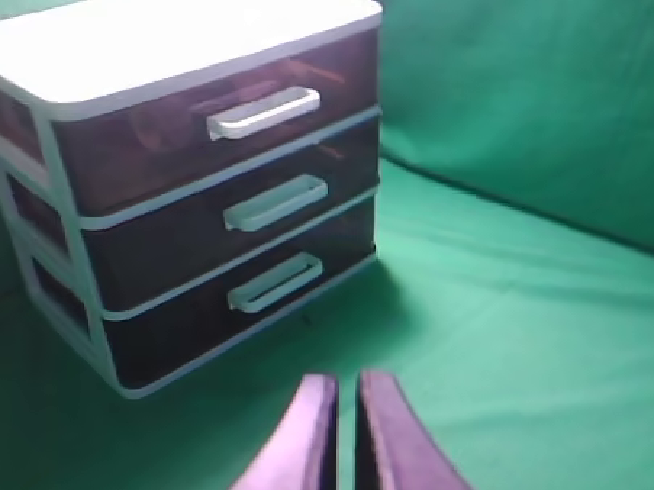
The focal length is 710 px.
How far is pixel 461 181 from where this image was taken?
97.7 centimetres

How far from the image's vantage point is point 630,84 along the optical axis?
74.4cm

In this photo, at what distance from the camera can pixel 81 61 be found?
1.885 ft

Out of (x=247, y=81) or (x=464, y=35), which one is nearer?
(x=247, y=81)

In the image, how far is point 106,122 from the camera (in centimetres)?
53.2

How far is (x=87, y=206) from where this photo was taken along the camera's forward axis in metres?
0.554

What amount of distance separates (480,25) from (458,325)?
0.357 m

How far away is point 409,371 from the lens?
0.686 m

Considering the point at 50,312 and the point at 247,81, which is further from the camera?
the point at 50,312

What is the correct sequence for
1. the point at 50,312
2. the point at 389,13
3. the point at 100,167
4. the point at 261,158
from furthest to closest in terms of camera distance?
the point at 389,13, the point at 50,312, the point at 261,158, the point at 100,167

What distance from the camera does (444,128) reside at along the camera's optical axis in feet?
3.126

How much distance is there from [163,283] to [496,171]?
0.488 metres

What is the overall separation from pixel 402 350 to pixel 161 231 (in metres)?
0.267

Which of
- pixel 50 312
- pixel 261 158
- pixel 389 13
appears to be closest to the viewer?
pixel 261 158

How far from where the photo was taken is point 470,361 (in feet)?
2.280

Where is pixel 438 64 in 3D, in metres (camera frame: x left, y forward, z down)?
(-0.142, 0.906, -0.230)

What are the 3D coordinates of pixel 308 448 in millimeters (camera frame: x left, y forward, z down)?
(3, 100, 29)

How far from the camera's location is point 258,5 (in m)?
0.704

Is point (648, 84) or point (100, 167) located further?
point (648, 84)

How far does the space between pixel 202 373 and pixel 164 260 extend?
13.5cm

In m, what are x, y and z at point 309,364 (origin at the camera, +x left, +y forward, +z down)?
(0.017, 0.700, 0.117)

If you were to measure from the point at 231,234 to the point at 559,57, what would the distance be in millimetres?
416

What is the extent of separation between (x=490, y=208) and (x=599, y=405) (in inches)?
13.89
